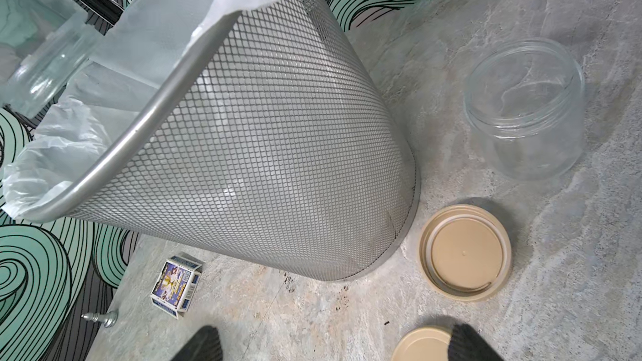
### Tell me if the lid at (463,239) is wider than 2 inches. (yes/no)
Yes

